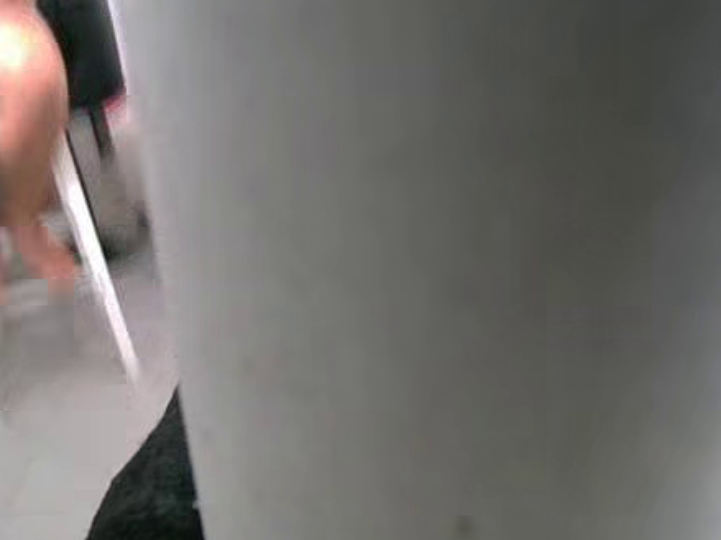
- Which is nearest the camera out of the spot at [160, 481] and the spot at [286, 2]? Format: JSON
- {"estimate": "spot at [286, 2]"}
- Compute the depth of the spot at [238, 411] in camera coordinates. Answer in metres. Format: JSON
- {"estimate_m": 0.056}
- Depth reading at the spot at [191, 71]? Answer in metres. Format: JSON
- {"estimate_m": 0.047}
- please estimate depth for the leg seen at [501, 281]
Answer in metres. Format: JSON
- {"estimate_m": 0.045}
